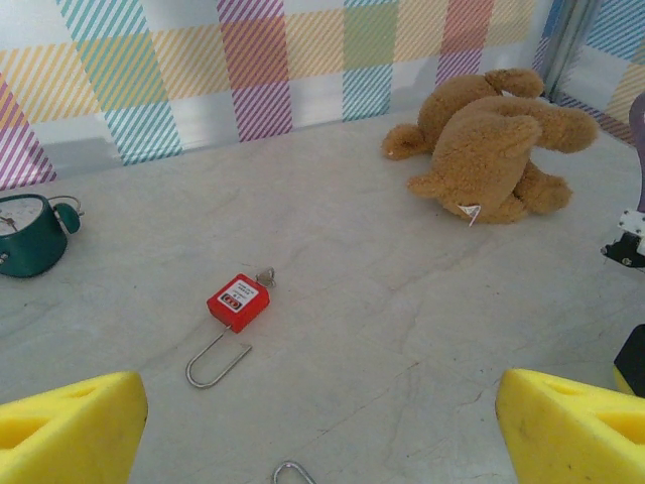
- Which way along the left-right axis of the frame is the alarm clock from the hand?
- Left.
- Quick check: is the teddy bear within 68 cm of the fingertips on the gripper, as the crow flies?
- Yep.
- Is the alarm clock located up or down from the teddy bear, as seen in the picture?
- Down.
